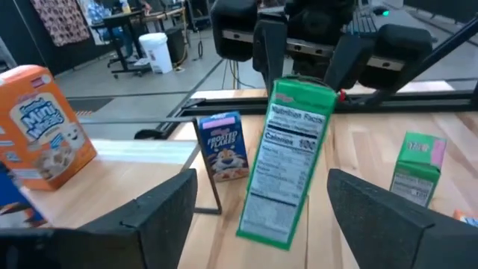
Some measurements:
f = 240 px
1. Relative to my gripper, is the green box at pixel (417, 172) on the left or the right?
right
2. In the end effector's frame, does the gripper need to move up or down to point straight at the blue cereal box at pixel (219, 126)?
down
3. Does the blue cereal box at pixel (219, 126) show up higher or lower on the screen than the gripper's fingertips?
higher
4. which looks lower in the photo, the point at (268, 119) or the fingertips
the fingertips
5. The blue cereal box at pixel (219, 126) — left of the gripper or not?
yes
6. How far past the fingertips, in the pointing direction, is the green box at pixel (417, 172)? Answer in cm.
about 13.8 cm
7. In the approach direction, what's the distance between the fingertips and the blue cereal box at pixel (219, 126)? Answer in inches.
about 11.3 in
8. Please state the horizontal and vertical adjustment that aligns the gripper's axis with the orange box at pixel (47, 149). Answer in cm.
left: 22.6 cm / down: 4.9 cm
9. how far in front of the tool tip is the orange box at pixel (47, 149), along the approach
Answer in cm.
about 14.8 cm
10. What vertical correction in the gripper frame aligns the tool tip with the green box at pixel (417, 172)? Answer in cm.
down: 7.1 cm
